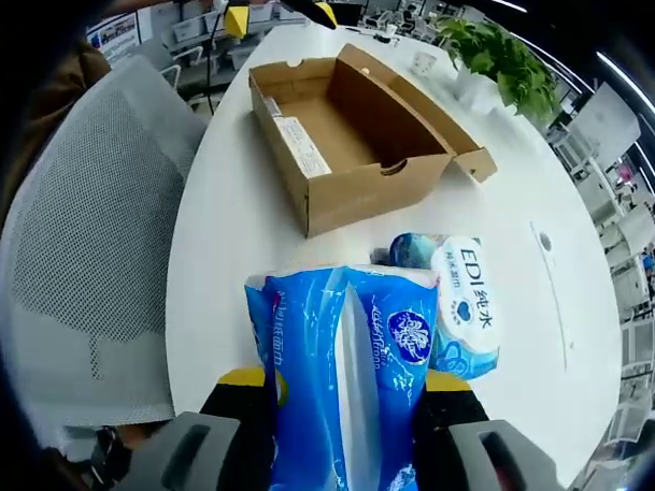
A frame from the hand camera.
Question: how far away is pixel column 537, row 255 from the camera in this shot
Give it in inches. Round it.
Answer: 11 in

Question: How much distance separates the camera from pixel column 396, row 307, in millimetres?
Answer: 82 mm

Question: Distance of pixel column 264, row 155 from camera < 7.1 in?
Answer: No

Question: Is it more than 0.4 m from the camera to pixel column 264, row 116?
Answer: No

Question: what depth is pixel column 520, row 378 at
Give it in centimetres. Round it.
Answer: 18 cm

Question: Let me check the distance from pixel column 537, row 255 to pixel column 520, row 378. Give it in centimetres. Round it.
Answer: 22 cm

